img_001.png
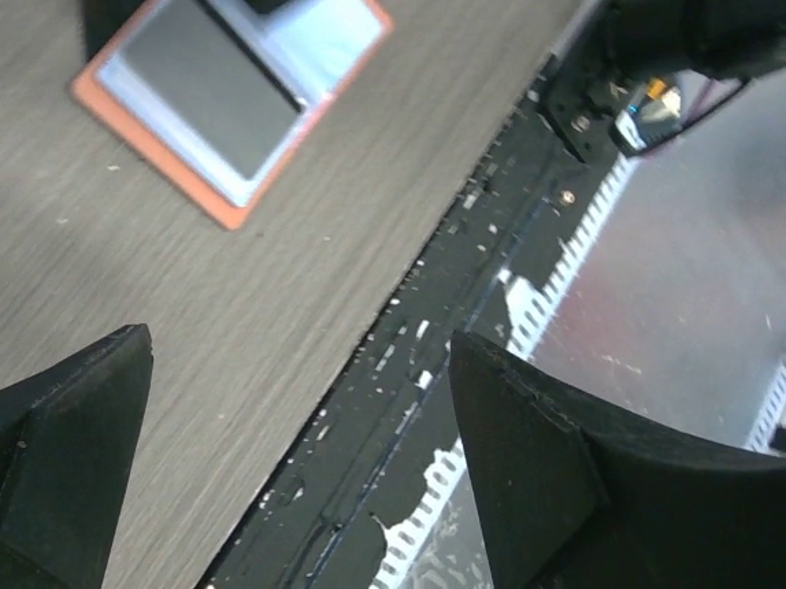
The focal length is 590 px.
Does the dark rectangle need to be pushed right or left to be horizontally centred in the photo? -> Right.
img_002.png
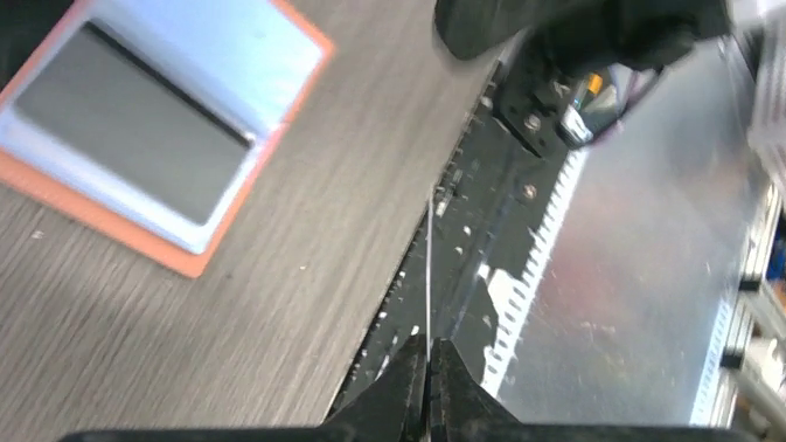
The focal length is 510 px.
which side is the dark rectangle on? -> Left.
